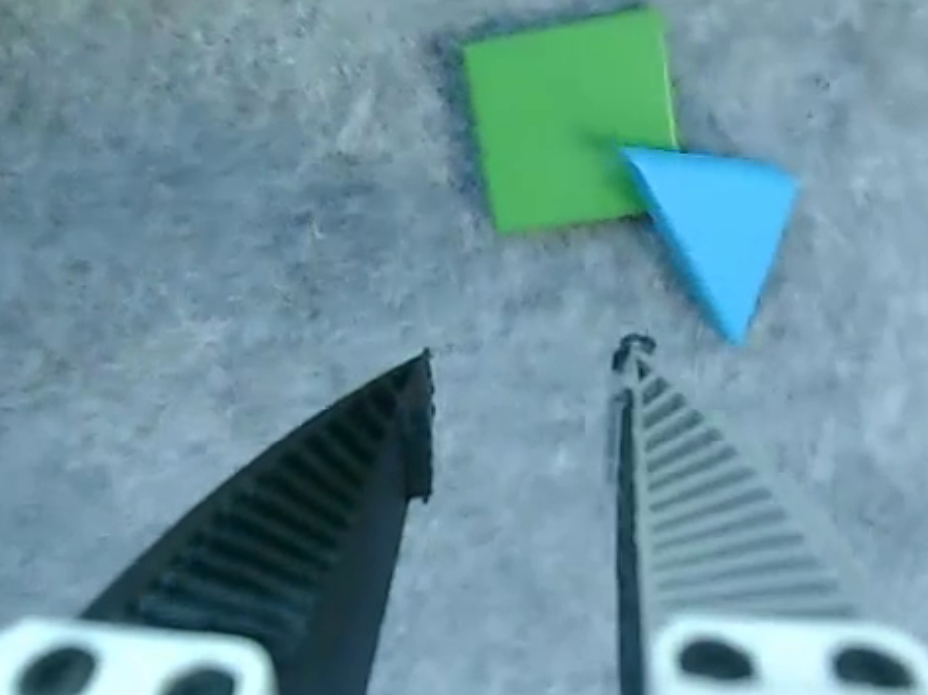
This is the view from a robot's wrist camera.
To pick up the green square near (574, 93), how wide is it across? Answer in a sentence. Answer: It measures about 0.034 m.
What's the straight distance from the blue triangle near (720, 207) over to the green square near (574, 93)? Tell me briefly. Answer: 0.032 m
Give the depth of the blue triangle near (720, 207) relative to the camera. Answer in a sentence. Answer: Its depth is about 0.155 m.
